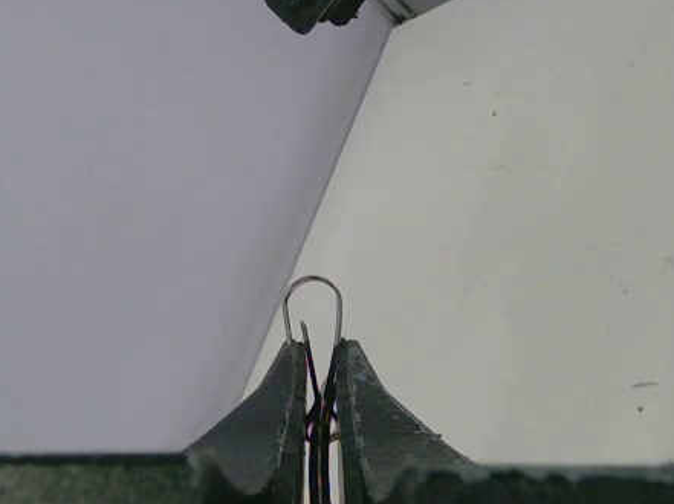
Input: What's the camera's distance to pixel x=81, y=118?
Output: Roughly 0.658 m.
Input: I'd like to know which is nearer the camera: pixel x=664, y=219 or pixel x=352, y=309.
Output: Going with pixel x=664, y=219.
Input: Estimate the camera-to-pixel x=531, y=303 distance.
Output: Roughly 0.477 m from the viewpoint.
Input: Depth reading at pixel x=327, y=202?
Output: Estimated at 0.795 m.
